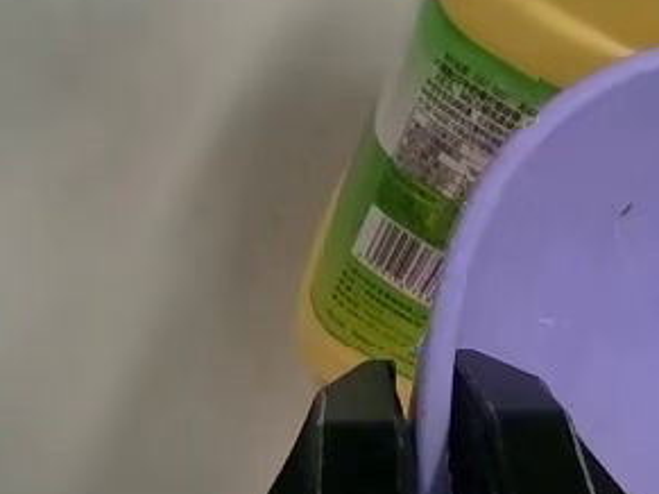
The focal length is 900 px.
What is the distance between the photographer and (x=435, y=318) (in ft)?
0.266

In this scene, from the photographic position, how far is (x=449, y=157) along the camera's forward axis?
15.6cm

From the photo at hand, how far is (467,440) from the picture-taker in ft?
0.247

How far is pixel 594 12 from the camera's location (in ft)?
0.424

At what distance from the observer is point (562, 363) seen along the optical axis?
126 millimetres

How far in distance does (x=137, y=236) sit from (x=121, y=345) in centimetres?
3.2

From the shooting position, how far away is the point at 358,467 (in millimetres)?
68

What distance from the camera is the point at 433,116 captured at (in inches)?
6.01

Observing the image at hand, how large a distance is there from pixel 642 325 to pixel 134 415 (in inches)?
4.97

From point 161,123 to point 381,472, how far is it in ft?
0.682

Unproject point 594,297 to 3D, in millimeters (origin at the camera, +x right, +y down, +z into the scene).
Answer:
(38, 7, 125)

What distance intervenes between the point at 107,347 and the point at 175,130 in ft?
0.237

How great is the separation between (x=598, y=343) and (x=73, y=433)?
0.129m

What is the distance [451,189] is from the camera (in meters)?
0.161

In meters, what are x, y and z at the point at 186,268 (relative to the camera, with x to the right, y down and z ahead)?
(-0.037, 0.006, 0.236)

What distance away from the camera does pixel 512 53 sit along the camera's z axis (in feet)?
0.451

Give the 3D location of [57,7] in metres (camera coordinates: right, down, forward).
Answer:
(-0.082, -0.072, 0.282)
